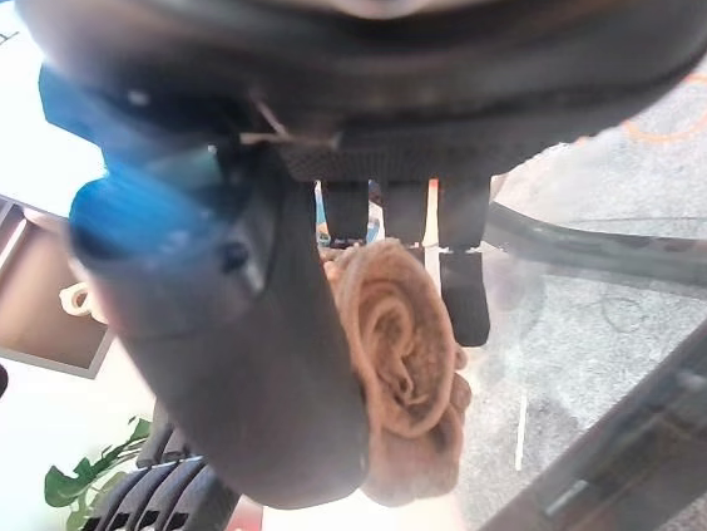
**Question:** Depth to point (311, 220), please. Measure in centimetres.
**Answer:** 6.7 centimeters.

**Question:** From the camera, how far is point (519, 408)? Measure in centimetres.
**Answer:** 61.8 centimeters.

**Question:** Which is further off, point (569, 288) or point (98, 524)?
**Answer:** Point (569, 288).

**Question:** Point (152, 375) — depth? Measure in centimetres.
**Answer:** 6.3 centimeters.

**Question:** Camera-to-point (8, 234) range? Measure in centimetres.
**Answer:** 136.2 centimeters.

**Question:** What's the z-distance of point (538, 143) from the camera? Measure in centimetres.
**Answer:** 5.7 centimeters.

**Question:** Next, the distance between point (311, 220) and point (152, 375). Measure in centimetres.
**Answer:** 3.7 centimeters.

